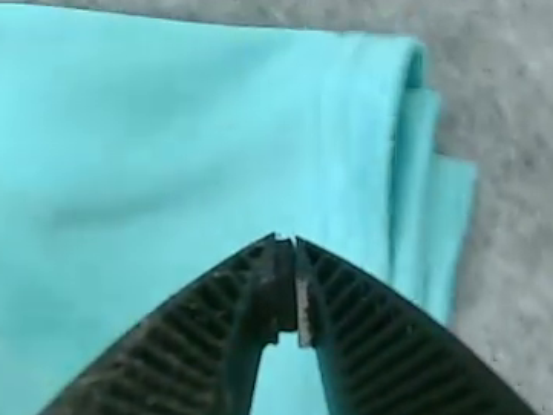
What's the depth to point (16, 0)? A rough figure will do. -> roughly 0.20 m
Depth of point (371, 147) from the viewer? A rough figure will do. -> roughly 0.19 m
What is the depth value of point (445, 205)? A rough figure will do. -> roughly 0.20 m
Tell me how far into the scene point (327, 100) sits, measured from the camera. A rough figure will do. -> roughly 0.19 m
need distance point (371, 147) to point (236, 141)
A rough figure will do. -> roughly 0.04 m
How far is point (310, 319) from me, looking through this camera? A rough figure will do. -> roughly 0.12 m
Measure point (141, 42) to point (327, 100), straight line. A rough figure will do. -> roughly 0.05 m
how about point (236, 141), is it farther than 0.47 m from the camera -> no
